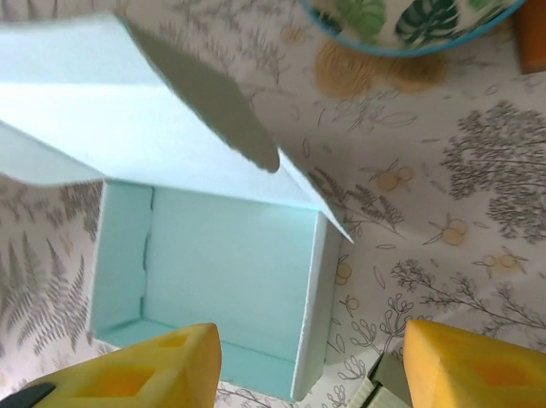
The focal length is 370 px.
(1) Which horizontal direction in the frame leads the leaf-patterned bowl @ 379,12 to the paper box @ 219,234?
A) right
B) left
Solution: B
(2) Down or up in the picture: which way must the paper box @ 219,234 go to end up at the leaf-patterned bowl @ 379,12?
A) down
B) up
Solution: B
